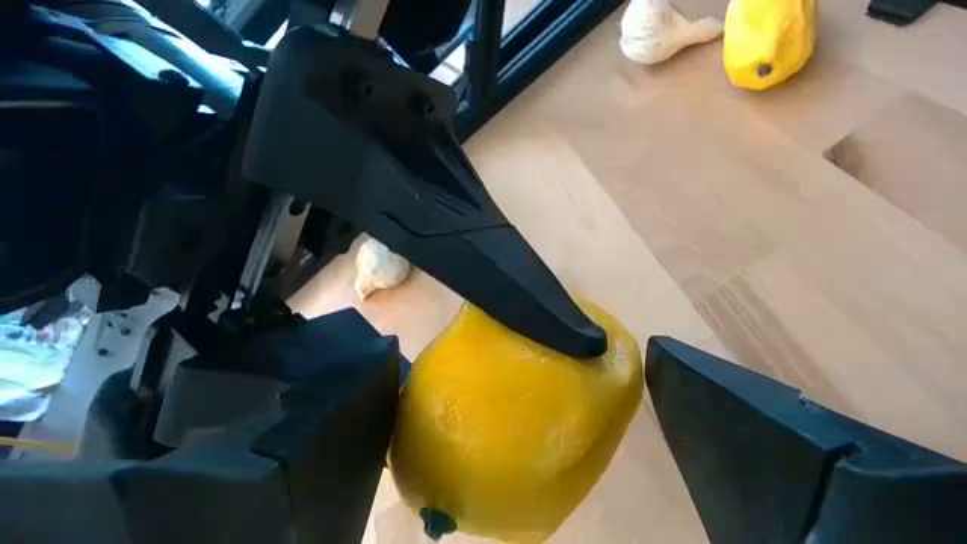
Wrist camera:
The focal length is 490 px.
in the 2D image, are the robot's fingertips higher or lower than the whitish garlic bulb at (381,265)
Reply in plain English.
In the 2D image, the robot's fingertips appear lower than the whitish garlic bulb at (381,265).
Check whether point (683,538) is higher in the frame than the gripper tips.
Nope.
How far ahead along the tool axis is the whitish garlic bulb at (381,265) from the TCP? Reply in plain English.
Roughly 28.3 centimetres ahead of the tips.
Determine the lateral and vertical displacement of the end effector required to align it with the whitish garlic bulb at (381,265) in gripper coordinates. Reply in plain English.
Go 9.8 centimetres to the left and 7.2 centimetres down.
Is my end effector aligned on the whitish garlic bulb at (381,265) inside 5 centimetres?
nope
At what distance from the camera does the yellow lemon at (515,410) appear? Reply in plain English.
Depth: 8.9 centimetres.
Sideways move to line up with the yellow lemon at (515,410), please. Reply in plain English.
My estimate is 0.5 centimetres to the left.
